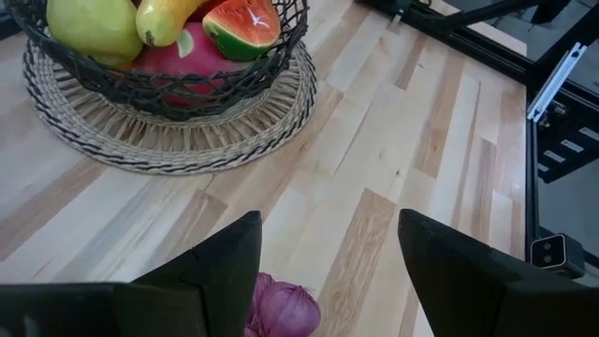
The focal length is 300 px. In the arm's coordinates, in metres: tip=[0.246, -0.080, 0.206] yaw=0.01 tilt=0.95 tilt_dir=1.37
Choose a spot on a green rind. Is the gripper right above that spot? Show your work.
Green rind: pixel (240, 51)
Going straight down, the gripper lands at: (260, 301)
Gap right in the picture ≈ -0.048 m
Gap up in the picture ≈ 0.235 m
Picture right, in the arm's axes = (cos(yaw), sin(yaw)) = (cos(0.01), sin(0.01)) = (1.000, 0.010)
Picture up, in the arm's axes = (-sin(yaw), cos(yaw)) = (-0.010, 1.000)
Move = gap right × picture right + gap up × picture up = -0.048 × (1.000, 0.010) + 0.235 × (-0.010, 1.000) = (-0.050, 0.235) m
Goal = tip + move = (0.246, -0.080) + (-0.050, 0.235) = (0.196, 0.155) m
Length of the move = √((-0.050)² + 0.235²) = 0.240 m
Lined up (within 0.02 m)? 0.240 ≥ 0.02, so no
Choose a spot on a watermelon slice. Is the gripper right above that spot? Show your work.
Watermelon slice: pixel (241, 24)
Going straight down, the gripper lands at: (260, 301)
Gap right in the picture ≈ -0.050 m
Gap up in the picture ≈ 0.256 m
Picture right, in the arm's axes = (cos(yaw), sin(yaw)) = (cos(0.01), sin(0.01)) = (1.000, 0.010)
Picture up, in the arm's axes = (-sin(yaw), cos(yaw)) = (-0.010, 1.000)
Move = gap right × picture right + gap up × picture up = -0.050 × (1.000, 0.010) + 0.256 × (-0.010, 1.000) = (-0.053, 0.256) m
Goal = tip + move = (0.246, -0.080) + (-0.053, 0.256) = (0.193, 0.176) m
Length of the move = √((-0.053)² + 0.256²) = 0.261 m
Lined up (within 0.02 m)? 0.261 ≥ 0.02, so no
